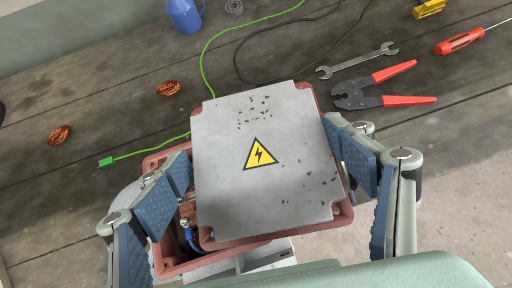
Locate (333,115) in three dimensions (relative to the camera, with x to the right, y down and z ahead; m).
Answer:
(0.055, -0.020, 0.159)

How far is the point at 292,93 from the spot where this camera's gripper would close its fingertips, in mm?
59

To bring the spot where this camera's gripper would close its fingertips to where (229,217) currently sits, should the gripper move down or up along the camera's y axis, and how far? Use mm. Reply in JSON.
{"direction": "down", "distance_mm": 46}

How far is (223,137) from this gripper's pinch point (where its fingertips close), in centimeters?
2.9

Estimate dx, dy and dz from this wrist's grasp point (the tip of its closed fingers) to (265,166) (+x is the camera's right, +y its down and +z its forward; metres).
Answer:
(0.008, 0.011, -0.005)

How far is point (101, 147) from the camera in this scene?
1.837ft

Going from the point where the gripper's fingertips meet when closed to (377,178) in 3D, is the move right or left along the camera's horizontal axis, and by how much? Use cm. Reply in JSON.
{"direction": "right", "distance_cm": 6.4}

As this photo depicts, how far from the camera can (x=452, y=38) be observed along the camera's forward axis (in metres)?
0.490

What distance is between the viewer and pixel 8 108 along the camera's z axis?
2.162 ft

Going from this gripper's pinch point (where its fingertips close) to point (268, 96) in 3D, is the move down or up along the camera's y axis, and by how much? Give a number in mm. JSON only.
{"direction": "up", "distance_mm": 46}

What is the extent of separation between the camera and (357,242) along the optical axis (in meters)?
1.100

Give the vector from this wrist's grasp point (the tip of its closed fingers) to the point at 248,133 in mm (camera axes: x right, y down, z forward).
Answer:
(-5, -14, 8)

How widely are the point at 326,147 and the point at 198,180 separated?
99mm

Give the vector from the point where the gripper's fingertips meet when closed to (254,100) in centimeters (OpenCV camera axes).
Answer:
(0.0, -4.3, 1.8)

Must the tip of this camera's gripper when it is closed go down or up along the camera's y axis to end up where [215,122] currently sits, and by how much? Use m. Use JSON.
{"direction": "up", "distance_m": 0.024}

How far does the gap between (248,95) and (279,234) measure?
0.113 meters

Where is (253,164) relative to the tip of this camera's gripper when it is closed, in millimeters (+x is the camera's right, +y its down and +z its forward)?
(-1, 9, -3)

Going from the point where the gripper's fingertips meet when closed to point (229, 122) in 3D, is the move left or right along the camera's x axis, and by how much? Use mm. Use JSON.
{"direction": "left", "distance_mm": 21}

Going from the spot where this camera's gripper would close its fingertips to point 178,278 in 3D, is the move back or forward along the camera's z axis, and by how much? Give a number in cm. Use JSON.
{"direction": "forward", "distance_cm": 14.8}

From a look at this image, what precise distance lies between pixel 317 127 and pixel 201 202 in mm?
103
